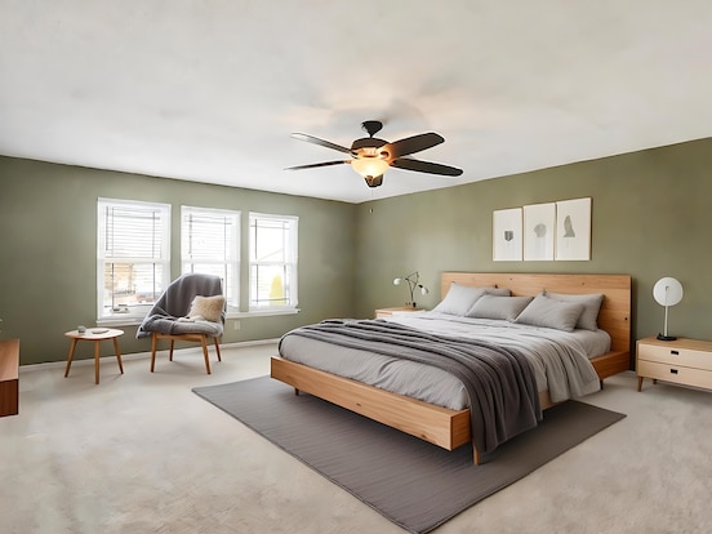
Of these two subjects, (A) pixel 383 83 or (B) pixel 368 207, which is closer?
(A) pixel 383 83

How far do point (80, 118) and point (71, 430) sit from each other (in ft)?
7.66

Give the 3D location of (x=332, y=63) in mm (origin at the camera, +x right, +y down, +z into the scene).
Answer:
(-138, -1163, 2515)

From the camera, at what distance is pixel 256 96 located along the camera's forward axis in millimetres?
2981

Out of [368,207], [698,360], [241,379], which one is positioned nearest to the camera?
[698,360]

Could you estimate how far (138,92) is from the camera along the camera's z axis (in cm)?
291

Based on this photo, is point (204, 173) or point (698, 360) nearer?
point (698, 360)

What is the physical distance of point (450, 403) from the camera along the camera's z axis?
104 inches

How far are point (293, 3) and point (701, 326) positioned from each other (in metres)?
4.38

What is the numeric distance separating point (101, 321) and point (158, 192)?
5.56 feet

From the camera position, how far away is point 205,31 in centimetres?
218

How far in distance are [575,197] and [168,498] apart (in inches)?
186

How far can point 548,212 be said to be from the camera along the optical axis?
16.8 feet

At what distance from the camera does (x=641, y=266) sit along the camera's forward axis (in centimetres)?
443

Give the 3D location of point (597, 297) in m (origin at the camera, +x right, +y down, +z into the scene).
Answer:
(2.48, 0.31, 4.56)

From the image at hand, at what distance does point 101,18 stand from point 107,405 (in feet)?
9.54

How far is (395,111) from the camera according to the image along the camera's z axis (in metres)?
3.24

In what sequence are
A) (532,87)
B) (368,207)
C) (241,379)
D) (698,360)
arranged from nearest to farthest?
(532,87) < (698,360) < (241,379) < (368,207)

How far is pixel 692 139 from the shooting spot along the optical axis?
4.08 metres

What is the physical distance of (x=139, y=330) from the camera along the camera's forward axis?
486 cm

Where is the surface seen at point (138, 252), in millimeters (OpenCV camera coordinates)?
(-2714, -185, 5463)

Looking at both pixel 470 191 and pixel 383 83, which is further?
pixel 470 191

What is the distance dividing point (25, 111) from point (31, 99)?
31 cm
